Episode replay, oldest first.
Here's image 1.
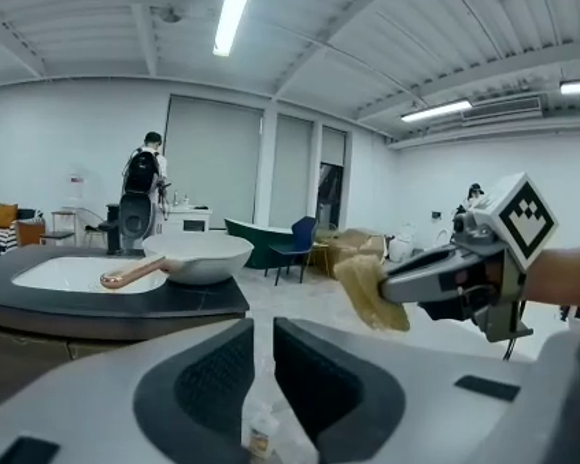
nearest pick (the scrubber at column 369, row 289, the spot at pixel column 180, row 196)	the scrubber at column 369, row 289
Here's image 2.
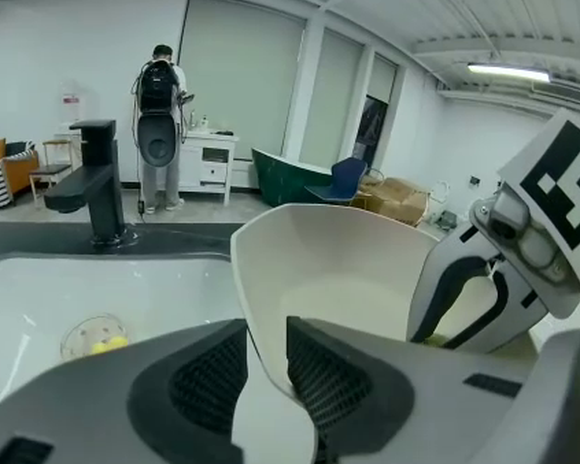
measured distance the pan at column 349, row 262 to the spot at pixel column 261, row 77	294 centimetres
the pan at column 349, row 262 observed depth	31 centimetres
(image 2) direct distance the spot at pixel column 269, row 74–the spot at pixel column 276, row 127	76 centimetres
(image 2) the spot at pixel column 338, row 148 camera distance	331 centimetres
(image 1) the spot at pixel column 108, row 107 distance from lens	209 centimetres
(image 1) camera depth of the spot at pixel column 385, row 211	476 centimetres
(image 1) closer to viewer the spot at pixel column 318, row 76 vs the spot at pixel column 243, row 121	the spot at pixel column 318, row 76
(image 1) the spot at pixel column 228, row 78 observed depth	269 centimetres
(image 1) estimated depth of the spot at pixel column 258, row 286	236 centimetres
